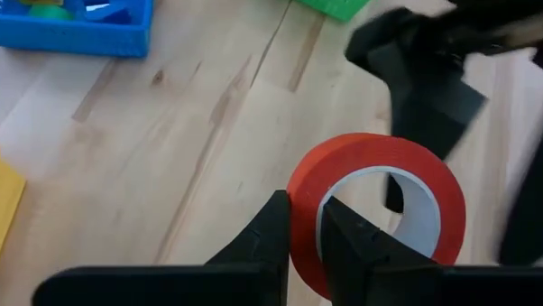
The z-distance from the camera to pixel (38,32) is 24.8cm.
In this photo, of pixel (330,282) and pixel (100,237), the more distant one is pixel (100,237).
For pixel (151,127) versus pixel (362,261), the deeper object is pixel (151,127).
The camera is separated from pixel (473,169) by 35.6cm.
